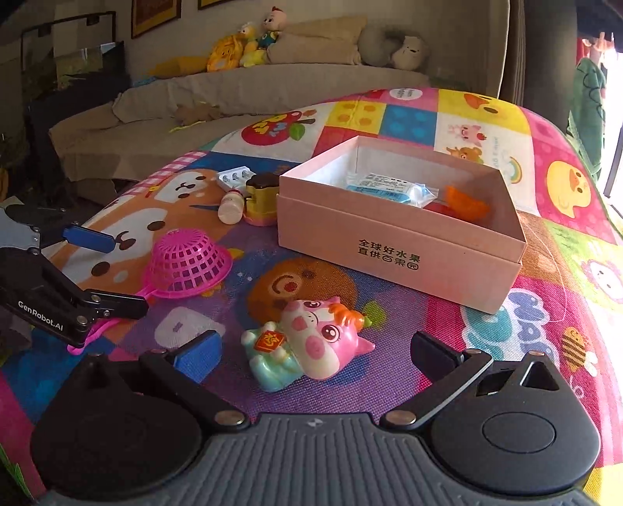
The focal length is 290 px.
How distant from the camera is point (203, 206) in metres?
0.337

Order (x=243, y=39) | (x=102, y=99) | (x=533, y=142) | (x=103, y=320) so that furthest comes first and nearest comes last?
(x=102, y=99)
(x=243, y=39)
(x=533, y=142)
(x=103, y=320)

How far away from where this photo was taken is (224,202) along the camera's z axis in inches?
11.44

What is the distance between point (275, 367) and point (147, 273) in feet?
0.555

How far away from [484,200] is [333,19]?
1343 millimetres

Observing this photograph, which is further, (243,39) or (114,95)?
(114,95)

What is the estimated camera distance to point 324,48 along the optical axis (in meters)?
1.064

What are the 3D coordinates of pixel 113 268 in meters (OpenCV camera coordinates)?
(-0.197, 0.004, 0.235)

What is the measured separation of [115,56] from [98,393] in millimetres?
3042

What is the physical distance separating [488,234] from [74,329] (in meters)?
0.268

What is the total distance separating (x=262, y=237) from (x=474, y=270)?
19.3 centimetres

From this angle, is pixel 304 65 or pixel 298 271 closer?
pixel 298 271

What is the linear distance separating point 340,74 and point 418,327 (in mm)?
1241

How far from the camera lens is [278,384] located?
0.128 m

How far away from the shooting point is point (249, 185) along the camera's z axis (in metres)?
0.287

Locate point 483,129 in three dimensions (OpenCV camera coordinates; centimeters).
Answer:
(31.7, -25.4, 43.8)

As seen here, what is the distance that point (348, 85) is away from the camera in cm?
108.4

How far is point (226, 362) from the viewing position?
6.64 inches

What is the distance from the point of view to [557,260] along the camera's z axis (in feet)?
0.880

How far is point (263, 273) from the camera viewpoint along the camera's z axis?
23.8 centimetres

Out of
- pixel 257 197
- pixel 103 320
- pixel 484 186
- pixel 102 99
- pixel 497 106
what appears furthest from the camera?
pixel 102 99

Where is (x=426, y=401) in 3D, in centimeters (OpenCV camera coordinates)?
(2.7, 3.4, 6.2)

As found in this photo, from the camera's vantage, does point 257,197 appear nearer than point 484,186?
Yes
